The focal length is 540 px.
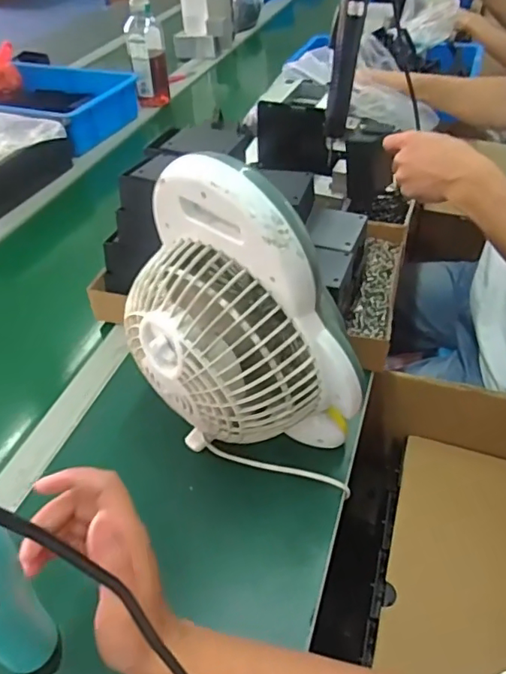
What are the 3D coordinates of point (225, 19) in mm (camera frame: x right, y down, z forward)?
(-83, -956, 1632)

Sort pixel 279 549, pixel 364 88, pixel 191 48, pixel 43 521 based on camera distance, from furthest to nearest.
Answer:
pixel 191 48 → pixel 364 88 → pixel 279 549 → pixel 43 521

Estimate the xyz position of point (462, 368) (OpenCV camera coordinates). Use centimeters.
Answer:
(33.4, 5.0, 86.6)

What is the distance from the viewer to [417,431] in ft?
2.48

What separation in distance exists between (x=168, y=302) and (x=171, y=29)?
1648 mm

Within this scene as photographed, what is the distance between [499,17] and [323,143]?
4.214ft

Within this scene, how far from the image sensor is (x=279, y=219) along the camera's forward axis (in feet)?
1.29

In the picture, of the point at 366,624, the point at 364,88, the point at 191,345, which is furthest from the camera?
the point at 364,88

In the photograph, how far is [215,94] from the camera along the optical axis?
1754 mm

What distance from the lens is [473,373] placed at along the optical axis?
86.6 cm

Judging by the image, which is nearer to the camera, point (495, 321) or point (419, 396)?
point (419, 396)

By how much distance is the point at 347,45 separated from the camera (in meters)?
0.76

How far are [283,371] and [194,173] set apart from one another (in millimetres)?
174

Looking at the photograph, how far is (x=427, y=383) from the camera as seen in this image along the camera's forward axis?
693mm

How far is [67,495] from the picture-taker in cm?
36.1

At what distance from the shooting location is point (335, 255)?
643 mm

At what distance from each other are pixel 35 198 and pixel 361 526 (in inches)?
31.52

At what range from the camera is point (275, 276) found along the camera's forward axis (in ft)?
1.38

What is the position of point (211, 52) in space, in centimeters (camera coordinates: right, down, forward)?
(-12.7, -86.6, 165.1)

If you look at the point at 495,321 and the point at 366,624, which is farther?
the point at 495,321

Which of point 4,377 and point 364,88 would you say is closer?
point 364,88

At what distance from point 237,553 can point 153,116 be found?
121.9 cm

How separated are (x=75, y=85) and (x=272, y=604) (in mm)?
1386
